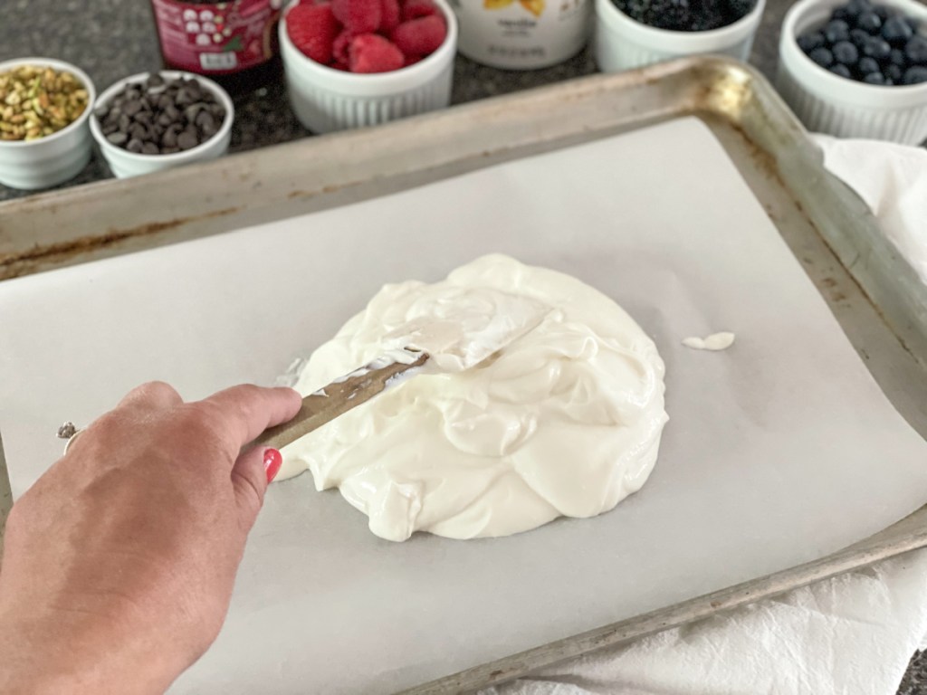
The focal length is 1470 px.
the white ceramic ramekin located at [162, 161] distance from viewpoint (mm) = 702
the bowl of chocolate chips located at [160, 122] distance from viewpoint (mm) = 714
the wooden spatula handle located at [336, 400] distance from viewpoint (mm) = 574
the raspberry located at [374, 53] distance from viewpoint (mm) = 717
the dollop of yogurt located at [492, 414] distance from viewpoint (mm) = 612
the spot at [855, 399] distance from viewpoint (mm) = 640
